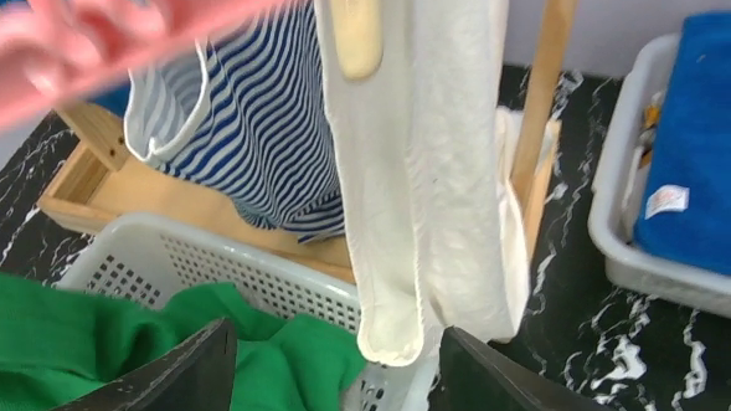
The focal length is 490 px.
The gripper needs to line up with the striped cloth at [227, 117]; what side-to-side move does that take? 6.0 cm to the left
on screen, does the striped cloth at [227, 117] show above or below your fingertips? above
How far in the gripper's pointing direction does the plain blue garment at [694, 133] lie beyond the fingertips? 26.5 cm
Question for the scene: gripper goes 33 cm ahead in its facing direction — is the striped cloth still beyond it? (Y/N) N
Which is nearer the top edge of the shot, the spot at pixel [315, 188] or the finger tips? the spot at pixel [315, 188]
